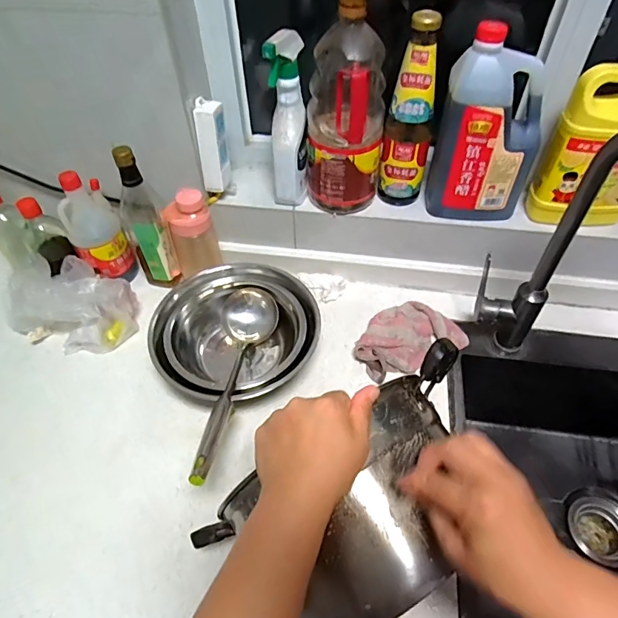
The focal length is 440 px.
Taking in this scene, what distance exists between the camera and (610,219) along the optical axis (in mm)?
669

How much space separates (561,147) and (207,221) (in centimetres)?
52.6

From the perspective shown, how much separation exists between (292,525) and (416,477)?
0.102 metres

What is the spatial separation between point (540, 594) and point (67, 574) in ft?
1.616

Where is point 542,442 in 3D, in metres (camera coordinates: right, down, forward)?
(0.425, 0.243, 0.809)

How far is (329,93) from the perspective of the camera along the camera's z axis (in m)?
0.602

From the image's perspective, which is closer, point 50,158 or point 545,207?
point 545,207

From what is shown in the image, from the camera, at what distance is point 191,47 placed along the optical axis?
2.188 feet

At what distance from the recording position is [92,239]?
0.717 metres

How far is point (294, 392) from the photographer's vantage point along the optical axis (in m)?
0.666

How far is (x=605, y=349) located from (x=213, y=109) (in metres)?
0.712

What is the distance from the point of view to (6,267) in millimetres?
806

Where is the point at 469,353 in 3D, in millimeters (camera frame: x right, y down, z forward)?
(259, 72, 717)

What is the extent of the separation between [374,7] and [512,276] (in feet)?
1.543

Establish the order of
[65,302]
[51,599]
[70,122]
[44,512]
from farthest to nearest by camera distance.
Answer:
[70,122], [65,302], [44,512], [51,599]

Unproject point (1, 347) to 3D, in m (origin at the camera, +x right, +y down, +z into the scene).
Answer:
(-0.501, 0.064, 0.727)

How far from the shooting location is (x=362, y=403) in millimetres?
369

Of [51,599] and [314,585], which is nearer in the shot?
[314,585]

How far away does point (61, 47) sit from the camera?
25.85 inches

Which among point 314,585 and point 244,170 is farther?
point 244,170

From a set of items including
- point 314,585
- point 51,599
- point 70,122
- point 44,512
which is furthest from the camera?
point 70,122

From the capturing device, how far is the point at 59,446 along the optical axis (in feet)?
2.036

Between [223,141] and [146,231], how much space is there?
0.189 meters
